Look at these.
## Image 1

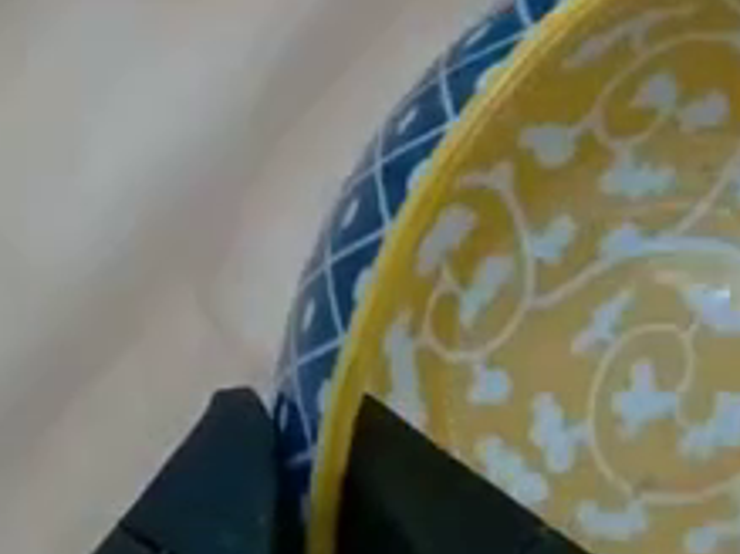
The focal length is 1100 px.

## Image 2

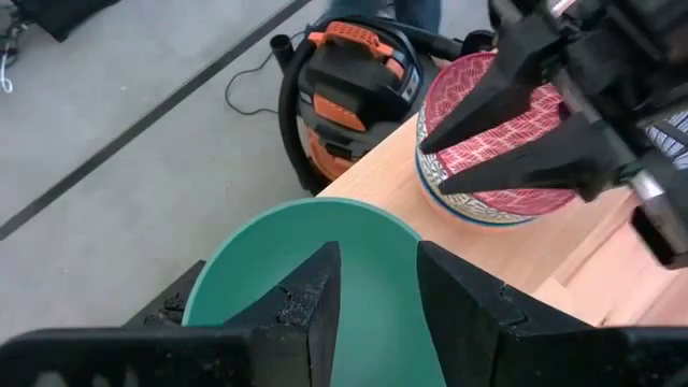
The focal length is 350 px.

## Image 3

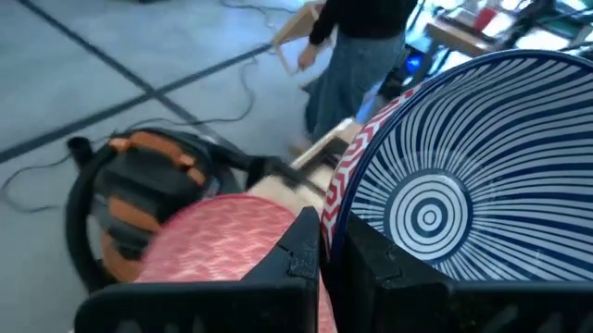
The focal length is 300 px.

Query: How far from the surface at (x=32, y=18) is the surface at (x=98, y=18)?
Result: Around 39.2 cm.
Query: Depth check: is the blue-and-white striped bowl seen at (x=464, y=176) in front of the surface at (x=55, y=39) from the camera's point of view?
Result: Yes.
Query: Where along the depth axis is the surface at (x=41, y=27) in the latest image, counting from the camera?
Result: Around 203.7 cm.
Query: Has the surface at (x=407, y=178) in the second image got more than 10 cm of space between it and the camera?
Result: Yes.
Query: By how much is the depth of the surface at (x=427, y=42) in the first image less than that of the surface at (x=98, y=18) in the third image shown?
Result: 186.1 cm.
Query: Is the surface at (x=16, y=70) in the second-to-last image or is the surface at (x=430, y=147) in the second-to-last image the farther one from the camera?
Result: The surface at (x=16, y=70) in the second-to-last image.
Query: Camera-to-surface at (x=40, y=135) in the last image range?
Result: Around 146.3 cm.
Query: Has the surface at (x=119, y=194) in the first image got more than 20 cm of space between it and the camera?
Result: Yes.
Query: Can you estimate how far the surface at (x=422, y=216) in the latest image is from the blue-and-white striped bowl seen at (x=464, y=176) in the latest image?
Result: Around 2.7 cm.
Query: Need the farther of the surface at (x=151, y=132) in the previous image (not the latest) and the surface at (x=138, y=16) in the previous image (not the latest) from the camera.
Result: The surface at (x=138, y=16) in the previous image (not the latest).
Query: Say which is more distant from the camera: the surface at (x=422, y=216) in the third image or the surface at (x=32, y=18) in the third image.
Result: The surface at (x=32, y=18) in the third image.
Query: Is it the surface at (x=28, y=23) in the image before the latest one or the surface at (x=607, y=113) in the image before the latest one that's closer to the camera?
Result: The surface at (x=607, y=113) in the image before the latest one.
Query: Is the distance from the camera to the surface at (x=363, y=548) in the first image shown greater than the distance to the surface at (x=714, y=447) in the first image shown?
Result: No.
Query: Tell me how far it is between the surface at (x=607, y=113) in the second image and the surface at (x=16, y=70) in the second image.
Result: Around 265.1 cm.
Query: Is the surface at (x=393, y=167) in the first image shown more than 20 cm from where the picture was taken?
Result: No.
